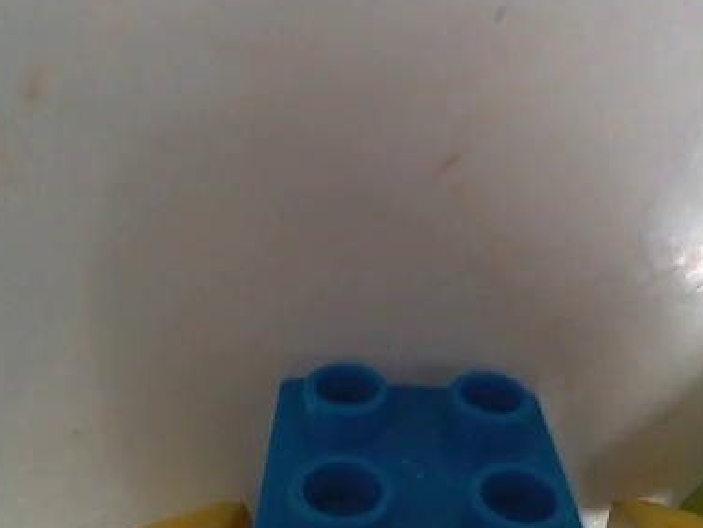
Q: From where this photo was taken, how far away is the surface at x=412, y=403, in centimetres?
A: 8.5 centimetres
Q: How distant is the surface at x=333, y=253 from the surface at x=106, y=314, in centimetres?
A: 2.7 centimetres
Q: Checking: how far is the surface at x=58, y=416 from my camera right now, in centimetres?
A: 9.0 centimetres
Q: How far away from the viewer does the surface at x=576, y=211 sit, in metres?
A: 0.078 metres
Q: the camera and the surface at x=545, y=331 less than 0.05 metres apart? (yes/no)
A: no
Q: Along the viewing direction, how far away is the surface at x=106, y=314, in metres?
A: 0.085 metres
